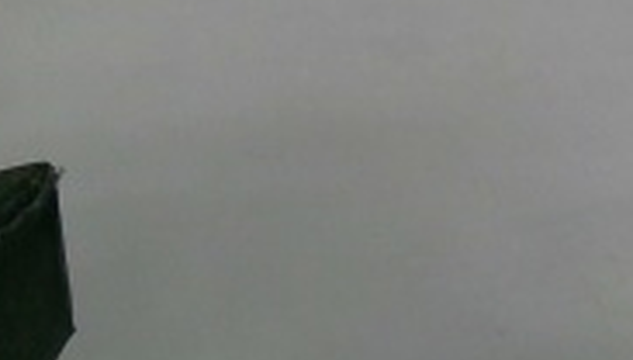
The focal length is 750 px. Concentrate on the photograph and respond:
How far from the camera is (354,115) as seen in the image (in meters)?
0.173

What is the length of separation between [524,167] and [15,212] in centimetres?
11.6

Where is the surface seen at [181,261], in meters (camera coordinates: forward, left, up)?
(0.148, 0.026, -0.016)

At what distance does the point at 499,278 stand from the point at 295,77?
0.068 m

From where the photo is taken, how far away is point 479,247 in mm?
153

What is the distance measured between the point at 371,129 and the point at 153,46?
5.8cm

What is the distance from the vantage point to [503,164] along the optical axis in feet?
0.547

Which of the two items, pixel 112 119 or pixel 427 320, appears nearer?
pixel 427 320

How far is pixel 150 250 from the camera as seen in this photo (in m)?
0.149

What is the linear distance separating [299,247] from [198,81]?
0.052m

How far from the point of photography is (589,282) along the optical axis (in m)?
0.149

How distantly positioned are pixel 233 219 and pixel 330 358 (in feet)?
0.116

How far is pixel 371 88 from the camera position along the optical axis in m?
0.180

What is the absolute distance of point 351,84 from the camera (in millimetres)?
180

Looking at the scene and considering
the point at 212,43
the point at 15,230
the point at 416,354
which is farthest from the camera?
the point at 212,43

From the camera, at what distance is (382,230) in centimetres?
15.4

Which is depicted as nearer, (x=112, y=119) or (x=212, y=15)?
(x=112, y=119)

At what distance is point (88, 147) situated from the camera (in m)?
0.164

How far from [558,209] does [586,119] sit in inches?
1.16

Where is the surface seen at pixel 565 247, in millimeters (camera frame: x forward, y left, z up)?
(153, -51, -14)

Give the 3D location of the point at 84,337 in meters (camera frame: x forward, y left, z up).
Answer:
(0.137, 0.041, -0.028)

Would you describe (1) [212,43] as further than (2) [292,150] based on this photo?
Yes

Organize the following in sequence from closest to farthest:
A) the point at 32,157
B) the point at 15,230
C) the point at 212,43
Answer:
the point at 15,230, the point at 32,157, the point at 212,43
